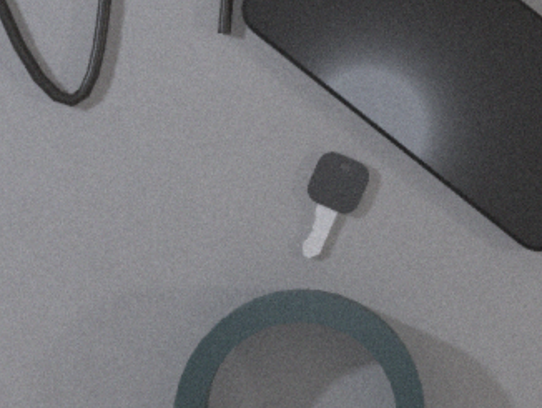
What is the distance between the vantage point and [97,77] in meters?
0.727

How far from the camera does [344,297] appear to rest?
72.4 centimetres

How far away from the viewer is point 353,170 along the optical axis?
722mm

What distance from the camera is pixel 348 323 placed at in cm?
70.3

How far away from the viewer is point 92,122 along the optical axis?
2.400 ft

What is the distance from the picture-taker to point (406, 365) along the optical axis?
2.303 feet

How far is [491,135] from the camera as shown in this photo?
71.4 cm

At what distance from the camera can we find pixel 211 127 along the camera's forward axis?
72.9 centimetres
